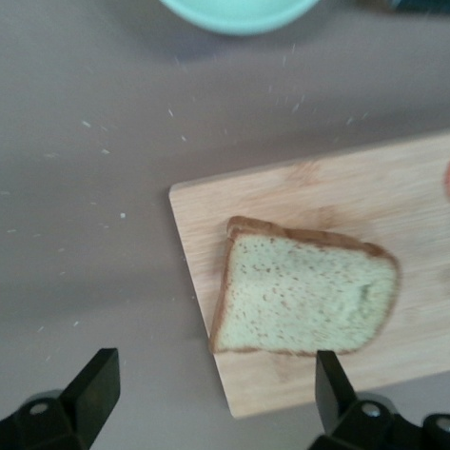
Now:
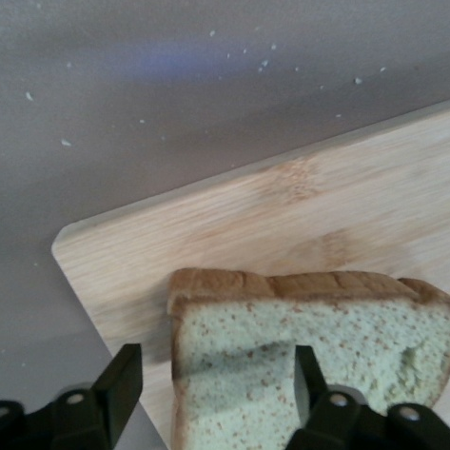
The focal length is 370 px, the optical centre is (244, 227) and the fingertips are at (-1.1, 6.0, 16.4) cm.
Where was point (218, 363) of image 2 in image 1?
[249, 272]
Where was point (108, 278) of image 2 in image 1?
[195, 215]
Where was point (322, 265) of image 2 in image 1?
[316, 226]
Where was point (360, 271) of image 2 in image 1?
[340, 233]
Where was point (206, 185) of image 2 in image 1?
[256, 169]
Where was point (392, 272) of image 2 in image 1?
[361, 238]
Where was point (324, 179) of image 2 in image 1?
[323, 174]
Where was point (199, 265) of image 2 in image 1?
[246, 215]
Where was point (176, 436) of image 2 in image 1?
[218, 316]
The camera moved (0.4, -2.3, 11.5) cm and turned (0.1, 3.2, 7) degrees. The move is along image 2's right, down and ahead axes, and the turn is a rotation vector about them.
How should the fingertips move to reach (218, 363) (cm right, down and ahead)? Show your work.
Match in image 1: (249, 272)
Lens distortion: small
Corrected for the turn = (249, 272) rotated by (-0.1, -3.2, -7) degrees = (234, 273)
Disparity in y = 273 - 363 = -90 px
Pixels from centre = 273 - 227 = 46 px
Depth = (focal length * move down - pixels from centre * move ahead) / disparity = (370 * (-2.3) - 46 * 11.5) / (-90) = (-851 - 529) / (-90) = -1380 / (-90) = 15.3 cm
Right of the camera = (x - centre x) * depth / focal length = (218 - 244) * 15.3 / 370 = -1.1 cm
Down from the camera = (y - centre y) * depth / focal length = (363 - 227) * 15.3 / 370 = 5.6 cm
From the fingertips = (right, down, depth) - fingertips = (-1.1, 5.6, 15.3) - (-1.1, 6.0, 16.4) = (0.0, -0.4, -1.1) cm
Would the fingertips close on that exact spot? yes
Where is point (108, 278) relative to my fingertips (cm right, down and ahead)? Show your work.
Match in image 1: (195, 215)
Lens distortion: small
Corrected for the turn = (195, 215) rotated by (-0.1, -3.2, -7) degrees = (173, 223)
Disparity in x = 173 - 108 = 65 px
Pixels from centre = 173 - 244 = -71 px
Depth = (focal length * move right - pixels from centre * move ahead) / disparity = (370 * 0.4 - (-71) * 11.5) / 65 = (148 - (-816.5)) / 65 = 964.5 / 65 = 14.8 cm
Right of the camera = (x - centre x) * depth / focal length = (108 - 244) * 14.8 / 370 = -5.4 cm
Down from the camera = (y - centre y) * depth / focal length = (278 - 227) * 14.8 / 370 = 2.0 cm
From the fingertips = (right, down, depth) - fingertips = (-5.4, 2.0, 14.8) - (-1.1, 6.0, 16.4) = (-4.3, -4.0, -1.6) cm
Would the fingertips close on that exact spot? no
